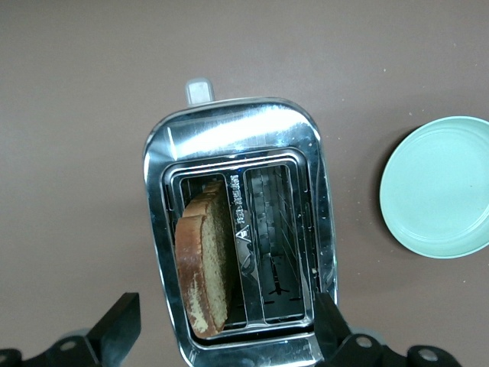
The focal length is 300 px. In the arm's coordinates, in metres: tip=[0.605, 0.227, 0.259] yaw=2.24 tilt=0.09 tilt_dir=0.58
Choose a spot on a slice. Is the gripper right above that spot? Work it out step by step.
Slice: pixel (204, 238)
Spot straight below the gripper: (235, 242)
Offset right in the image ≈ -0.022 m
Offset up in the image ≈ 0.014 m
Image right, in the arm's axes = (cos(yaw), sin(yaw)) = (cos(2.24), sin(2.24)) = (-0.620, 0.784)
Image up, in the arm's axes = (-sin(yaw), cos(yaw)) = (-0.784, -0.620)
Move = offset right · image right + offset up · image up = -0.022 · (-0.620, 0.784) + 0.014 · (-0.784, -0.620) = (0.003, -0.026) m
Target = tip + move = (0.605, 0.227) + (0.003, -0.026) = (0.608, 0.201) m
Distance to move = √(0.003² + (-0.026)²) = 0.026 m
Lined up (within 0.02 m)? 0.026 ≥ 0.02, so no
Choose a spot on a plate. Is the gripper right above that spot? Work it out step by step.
Plate: pixel (435, 177)
Spot straight below the gripper: (235, 242)
Offset right in the image ≈ 0.280 m
Offset up in the image ≈ 0.025 m
Image right, in the arm's axes = (cos(yaw), sin(yaw)) = (cos(2.24), sin(2.24)) = (-0.620, 0.784)
Image up, in the arm's axes = (-sin(yaw), cos(yaw)) = (-0.784, -0.620)
Move = offset right · image right + offset up · image up = 0.280 · (-0.620, 0.784) + 0.025 · (-0.784, -0.620) = (-0.193, 0.204) m
Target = tip + move = (0.605, 0.227) + (-0.193, 0.204) = (0.412, 0.431) m
Distance to move = √((-0.193)² + 0.204²) = 0.281 m
Lined up (within 0.02 m)? 0.281 ≥ 0.02, so no
